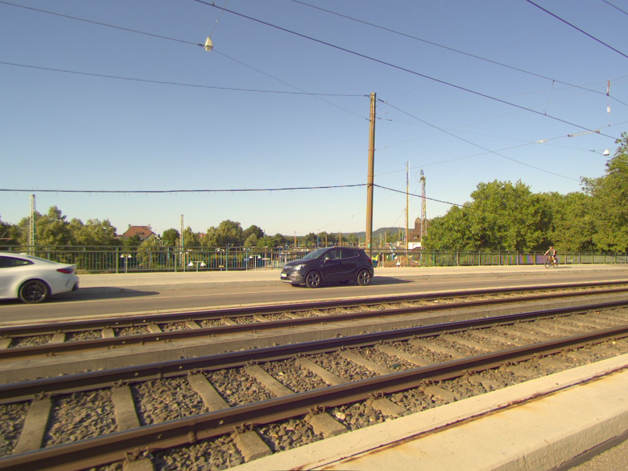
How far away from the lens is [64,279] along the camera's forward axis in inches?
449

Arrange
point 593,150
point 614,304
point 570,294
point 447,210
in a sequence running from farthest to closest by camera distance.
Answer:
1. point 447,210
2. point 593,150
3. point 570,294
4. point 614,304

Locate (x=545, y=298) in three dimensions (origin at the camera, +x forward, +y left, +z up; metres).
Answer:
(9.45, -5.70, -1.50)

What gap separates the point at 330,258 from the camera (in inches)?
634

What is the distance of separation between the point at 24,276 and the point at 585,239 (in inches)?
2310

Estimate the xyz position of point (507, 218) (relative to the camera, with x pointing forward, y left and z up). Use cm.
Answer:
(7476, -3766, 314)

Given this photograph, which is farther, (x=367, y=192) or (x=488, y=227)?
(x=488, y=227)

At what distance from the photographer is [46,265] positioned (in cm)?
1117

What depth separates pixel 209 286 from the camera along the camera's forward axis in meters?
14.7

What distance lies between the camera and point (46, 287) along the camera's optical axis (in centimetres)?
1111

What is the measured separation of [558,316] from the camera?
772 centimetres

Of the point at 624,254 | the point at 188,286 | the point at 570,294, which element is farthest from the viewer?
the point at 624,254

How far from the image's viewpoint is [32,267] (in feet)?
35.9

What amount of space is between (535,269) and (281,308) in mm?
25090

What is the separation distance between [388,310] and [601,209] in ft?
196

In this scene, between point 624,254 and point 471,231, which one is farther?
point 624,254

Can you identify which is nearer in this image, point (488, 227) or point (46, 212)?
point (488, 227)

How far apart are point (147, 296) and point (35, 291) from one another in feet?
9.81

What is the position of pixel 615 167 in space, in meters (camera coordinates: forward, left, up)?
(47.79, -37.53, 8.18)

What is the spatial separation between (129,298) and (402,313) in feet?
26.0

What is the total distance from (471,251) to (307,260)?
27.3 meters

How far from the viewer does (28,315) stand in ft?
27.1

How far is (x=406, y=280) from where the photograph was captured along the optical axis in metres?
18.5
